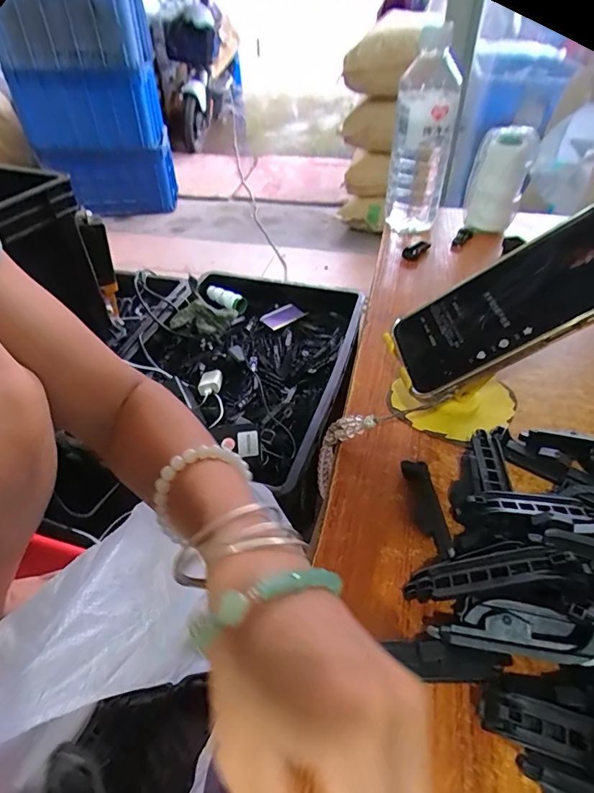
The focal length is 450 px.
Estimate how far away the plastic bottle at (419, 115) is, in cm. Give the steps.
Opposite edges: (444, 21), (414, 234)
Real size ≈ 26.5 cm
Apparent size = √((444 − 414)² + (234 − 21)²) = 215 px
Depth = focal length × real size / apparent size = 450 × 26.5 / 215 = 55.5 cm
